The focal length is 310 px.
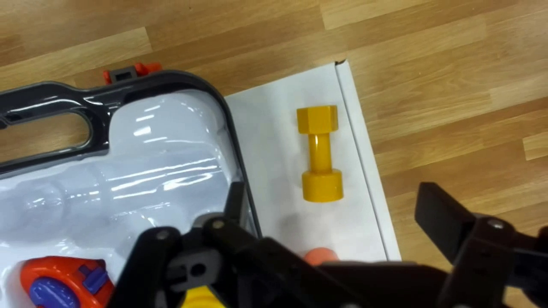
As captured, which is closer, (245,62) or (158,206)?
(158,206)

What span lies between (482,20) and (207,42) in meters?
0.290

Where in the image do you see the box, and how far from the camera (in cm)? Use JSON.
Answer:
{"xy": [274, 128], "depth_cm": 22.9}

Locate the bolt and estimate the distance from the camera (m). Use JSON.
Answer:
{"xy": [320, 154], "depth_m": 0.219}

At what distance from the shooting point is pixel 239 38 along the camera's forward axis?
330 mm

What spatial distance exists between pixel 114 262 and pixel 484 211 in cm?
37.8

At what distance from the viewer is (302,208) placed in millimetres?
243

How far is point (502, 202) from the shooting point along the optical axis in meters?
0.357

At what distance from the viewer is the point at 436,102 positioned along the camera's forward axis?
34.1 cm

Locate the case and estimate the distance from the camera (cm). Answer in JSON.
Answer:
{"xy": [128, 188], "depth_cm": 21.5}

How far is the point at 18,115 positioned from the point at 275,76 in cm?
22.2

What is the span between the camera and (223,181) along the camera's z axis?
19.7 cm

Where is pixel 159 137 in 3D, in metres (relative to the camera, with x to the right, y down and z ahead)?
(-0.066, -0.011, 0.182)

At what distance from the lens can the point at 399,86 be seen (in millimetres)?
339

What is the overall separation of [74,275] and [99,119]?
0.104 meters

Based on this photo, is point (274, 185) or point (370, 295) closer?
point (370, 295)

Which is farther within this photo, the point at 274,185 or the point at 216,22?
the point at 216,22

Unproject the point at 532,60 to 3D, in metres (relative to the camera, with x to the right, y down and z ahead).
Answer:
(0.277, -0.103, 0.338)

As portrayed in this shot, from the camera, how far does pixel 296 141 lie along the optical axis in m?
0.231

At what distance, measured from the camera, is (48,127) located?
0.339 m
